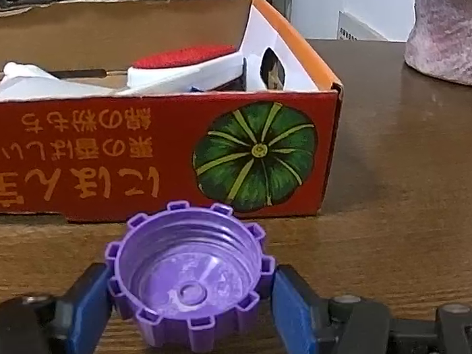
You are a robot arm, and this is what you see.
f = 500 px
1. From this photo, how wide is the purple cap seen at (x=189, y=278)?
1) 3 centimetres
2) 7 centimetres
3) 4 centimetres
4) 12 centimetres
3
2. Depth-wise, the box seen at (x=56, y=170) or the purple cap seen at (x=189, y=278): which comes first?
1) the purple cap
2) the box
1
